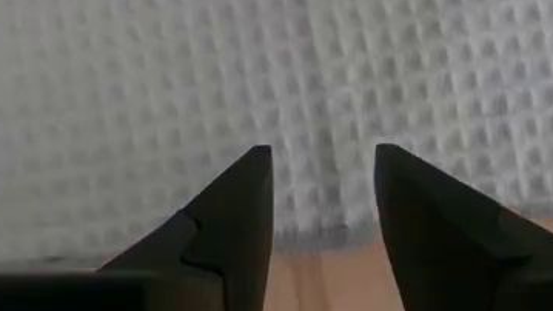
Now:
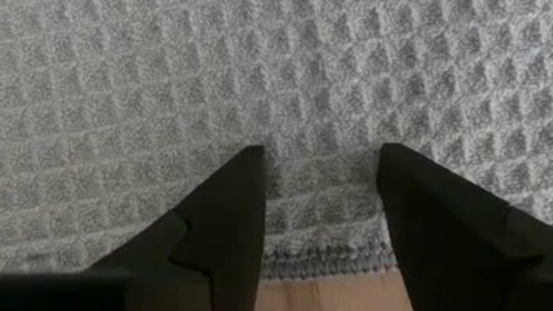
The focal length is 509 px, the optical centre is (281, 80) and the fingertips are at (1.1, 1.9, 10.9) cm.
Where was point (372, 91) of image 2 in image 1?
[361, 98]
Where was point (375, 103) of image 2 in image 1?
[363, 108]
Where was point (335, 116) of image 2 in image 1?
[331, 118]
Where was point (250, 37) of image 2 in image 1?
[262, 56]
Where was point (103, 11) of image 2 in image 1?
[143, 36]
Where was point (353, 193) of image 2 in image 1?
[349, 180]
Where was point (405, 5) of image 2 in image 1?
[386, 28]
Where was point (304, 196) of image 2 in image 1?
[308, 183]
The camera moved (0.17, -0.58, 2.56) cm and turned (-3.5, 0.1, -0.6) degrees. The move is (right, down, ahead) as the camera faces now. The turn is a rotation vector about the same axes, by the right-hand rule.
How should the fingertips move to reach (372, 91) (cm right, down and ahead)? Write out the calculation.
Same point in image 1: (361, 98)
Lens distortion: small
With the camera's turn undone = (361, 98) rotated by (3.5, -0.1, 0.6) degrees = (360, 68)
Disparity in y = 68 − 91 = -23 px
Pixels from centre = 68 − 80 = -12 px
Depth = (focal length × move down − pixels from centre × move ahead) / disparity = (509 × (-0.58) − (-12) × 2.56) / (-23) = (-295.22 − (-30.72)) / (-23) = -264.5 / (-23) = 11.5 cm
Right of the camera = (x − centre x) × depth / focal length = (372 − 281) × 11.5 / 509 = 2.1 cm
Down from the camera = (y − centre y) × depth / focal length = (91 − 80) × 11.5 / 509 = 0.2 cm
Offset = (right, down, depth) − fingertips = (2.1, 0.2, 11.5) − (1.1, 1.9, 10.9) = (1.0, -1.7, 0.6) cm
If I closed now, would that point be between the fingertips? maybe
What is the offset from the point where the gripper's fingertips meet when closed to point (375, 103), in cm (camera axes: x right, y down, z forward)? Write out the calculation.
Same point in image 1: (363, 108)
Lens distortion: small
With the camera's turn undone = (363, 108) rotated by (3.5, -0.1, 0.6) degrees = (362, 78)
Disparity in y = 78 − 103 = -25 px
Pixels from centre = 78 − 80 = -2 px
Depth = (focal length × move down − pixels from centre × move ahead) / disparity = (509 × (-0.58) − (-2) × 2.56) / (-25) = (-295.22 − (-5.12)) / (-25) = -290.1 / (-25) = 11.6 cm
Right of the camera = (x − centre x) × depth / focal length = (375 − 281) × 11.6 / 509 = 2.1 cm
Down from the camera = (y − centre y) × depth / focal length = (103 − 80) × 11.6 / 509 = 0.5 cm
Offset = (right, down, depth) − fingertips = (2.1, 0.5, 11.6) − (1.1, 1.9, 10.9) = (1.0, -1.4, 0.7) cm
If I closed now, would that point be between the fingertips? maybe
